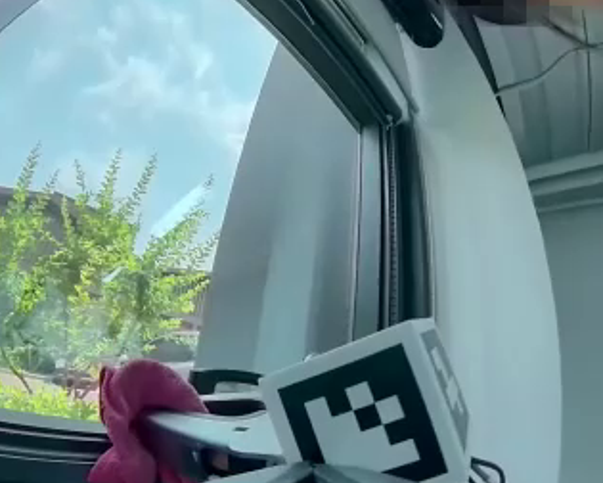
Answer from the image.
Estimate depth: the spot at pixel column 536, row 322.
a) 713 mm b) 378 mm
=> b) 378 mm
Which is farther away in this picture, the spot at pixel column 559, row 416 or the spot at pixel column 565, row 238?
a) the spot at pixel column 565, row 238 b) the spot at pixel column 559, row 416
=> a) the spot at pixel column 565, row 238
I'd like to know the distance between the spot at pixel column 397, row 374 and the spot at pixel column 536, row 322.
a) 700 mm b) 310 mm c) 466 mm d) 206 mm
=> c) 466 mm
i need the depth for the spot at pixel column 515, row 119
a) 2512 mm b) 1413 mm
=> b) 1413 mm
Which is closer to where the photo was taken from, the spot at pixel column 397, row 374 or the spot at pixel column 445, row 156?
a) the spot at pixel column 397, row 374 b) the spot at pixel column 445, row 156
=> a) the spot at pixel column 397, row 374
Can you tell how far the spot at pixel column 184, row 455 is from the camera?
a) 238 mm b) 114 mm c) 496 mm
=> b) 114 mm
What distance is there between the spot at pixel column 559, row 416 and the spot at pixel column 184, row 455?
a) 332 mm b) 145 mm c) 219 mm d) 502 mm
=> d) 502 mm
